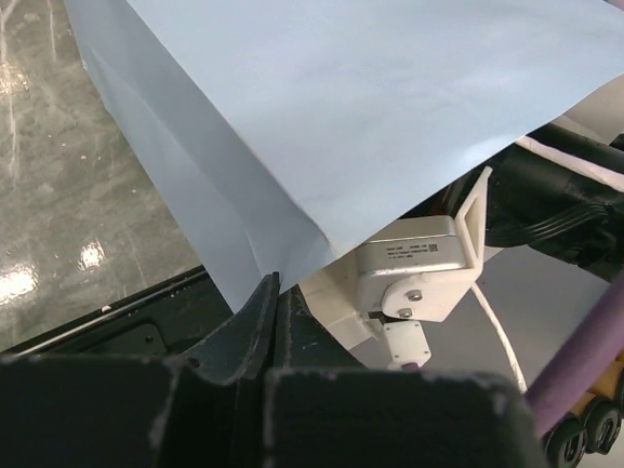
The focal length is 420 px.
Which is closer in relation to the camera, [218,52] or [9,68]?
[218,52]

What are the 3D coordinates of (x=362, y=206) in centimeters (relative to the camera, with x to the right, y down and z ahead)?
(1.6, -0.9, 13.5)

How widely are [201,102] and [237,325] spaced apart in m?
0.103

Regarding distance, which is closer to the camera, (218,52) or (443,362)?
(218,52)

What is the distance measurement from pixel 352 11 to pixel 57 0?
0.234 m

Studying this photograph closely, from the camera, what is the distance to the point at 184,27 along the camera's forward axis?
0.584ft

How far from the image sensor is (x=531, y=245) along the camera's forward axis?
0.677 ft

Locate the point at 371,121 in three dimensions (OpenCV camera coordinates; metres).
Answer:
(0.021, -0.040, 0.152)

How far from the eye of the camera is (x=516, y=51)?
17.4 centimetres

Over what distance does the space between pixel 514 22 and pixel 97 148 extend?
28.9cm

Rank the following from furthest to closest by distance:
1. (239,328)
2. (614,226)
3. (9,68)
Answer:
(9,68), (614,226), (239,328)

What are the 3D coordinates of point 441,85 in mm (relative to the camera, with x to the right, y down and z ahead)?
(49, -56, 162)

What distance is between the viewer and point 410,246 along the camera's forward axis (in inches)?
6.45

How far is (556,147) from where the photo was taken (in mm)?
194

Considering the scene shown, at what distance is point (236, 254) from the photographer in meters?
0.188

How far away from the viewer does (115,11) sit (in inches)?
7.99

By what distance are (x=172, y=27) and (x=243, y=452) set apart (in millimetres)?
176

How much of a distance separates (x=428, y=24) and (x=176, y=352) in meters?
0.324

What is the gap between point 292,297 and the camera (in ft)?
0.390

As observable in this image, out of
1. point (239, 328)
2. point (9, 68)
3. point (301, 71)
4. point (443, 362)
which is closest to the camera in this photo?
point (239, 328)

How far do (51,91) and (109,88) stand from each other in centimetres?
6.7

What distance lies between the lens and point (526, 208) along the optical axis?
20.0 centimetres

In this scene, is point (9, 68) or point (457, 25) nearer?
point (457, 25)
